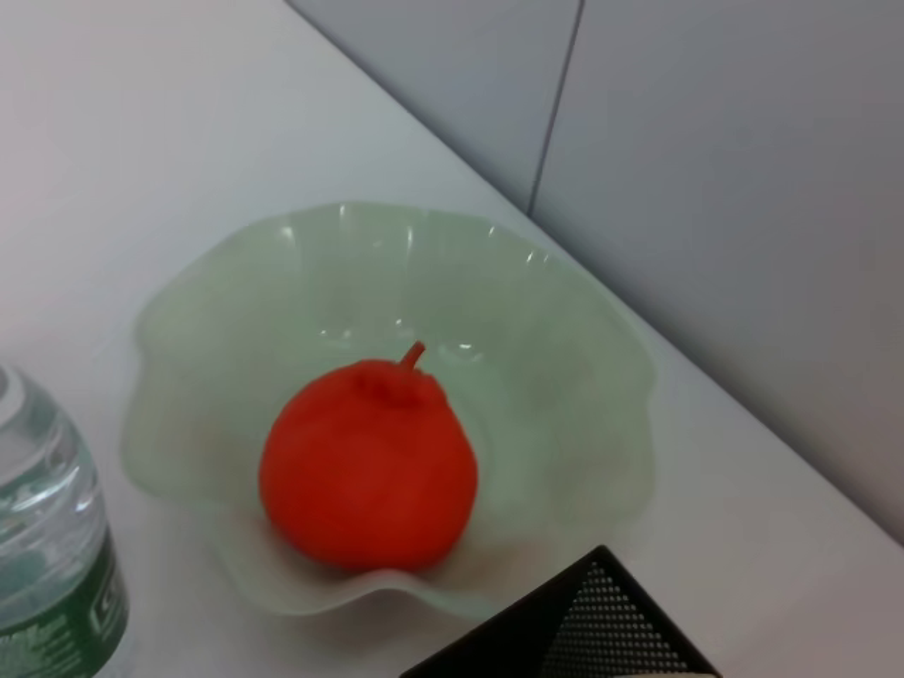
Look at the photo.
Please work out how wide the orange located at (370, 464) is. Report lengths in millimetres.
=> It's about 78 millimetres across.
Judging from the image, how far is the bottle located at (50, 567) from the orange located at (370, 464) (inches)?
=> That's roughly 4.4 inches.
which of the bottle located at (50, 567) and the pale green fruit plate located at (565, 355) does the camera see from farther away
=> The pale green fruit plate, I'd say.
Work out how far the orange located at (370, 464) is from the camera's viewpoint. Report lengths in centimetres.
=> I'd say 30.7 centimetres.
